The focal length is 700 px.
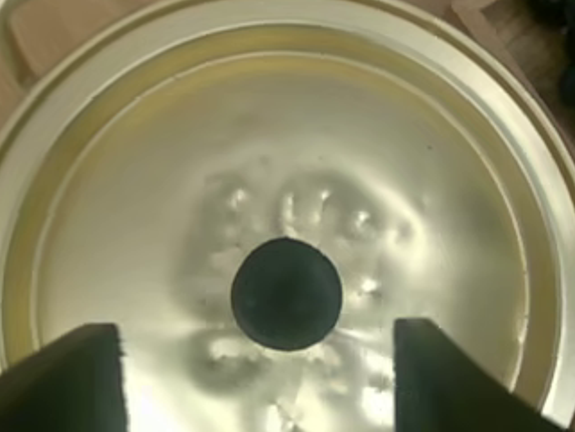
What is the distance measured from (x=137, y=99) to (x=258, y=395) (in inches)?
3.37

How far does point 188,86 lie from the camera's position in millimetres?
195

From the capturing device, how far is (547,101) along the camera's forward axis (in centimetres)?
25.8

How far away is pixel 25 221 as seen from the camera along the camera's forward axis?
7.42 inches

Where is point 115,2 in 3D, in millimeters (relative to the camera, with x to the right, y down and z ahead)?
(-67, -83, 272)

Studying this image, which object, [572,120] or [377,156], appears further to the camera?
[572,120]

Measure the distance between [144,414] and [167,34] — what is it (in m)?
0.10

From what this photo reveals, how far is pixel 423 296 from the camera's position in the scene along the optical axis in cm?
18.6

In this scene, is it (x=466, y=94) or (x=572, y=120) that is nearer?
(x=466, y=94)

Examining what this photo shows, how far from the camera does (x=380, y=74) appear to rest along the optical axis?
19.5 cm

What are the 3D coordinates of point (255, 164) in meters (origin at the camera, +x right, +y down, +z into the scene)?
(-0.009, -0.014, 0.190)

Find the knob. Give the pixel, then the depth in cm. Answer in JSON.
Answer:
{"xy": [285, 293], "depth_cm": 15.8}

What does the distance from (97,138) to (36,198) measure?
0.02 metres

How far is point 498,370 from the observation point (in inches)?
7.46

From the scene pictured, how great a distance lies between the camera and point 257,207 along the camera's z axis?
7.36 inches

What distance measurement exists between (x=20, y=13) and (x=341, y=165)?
0.16m

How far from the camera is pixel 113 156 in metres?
0.19
